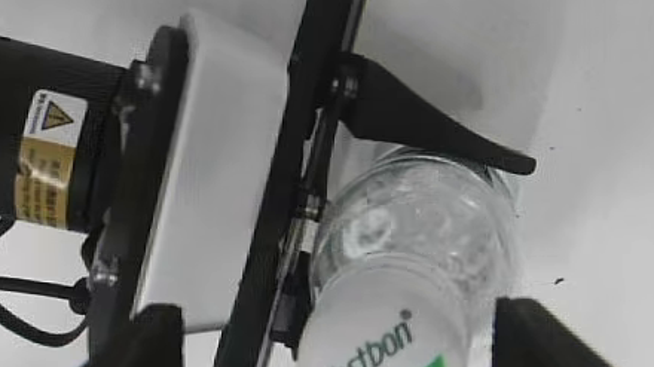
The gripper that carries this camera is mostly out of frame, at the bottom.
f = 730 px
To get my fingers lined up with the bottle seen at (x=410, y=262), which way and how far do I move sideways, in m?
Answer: 0.014 metres to the right
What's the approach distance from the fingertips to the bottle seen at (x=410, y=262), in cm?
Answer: 2.2 centimetres
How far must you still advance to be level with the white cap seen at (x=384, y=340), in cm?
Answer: 0.7 centimetres
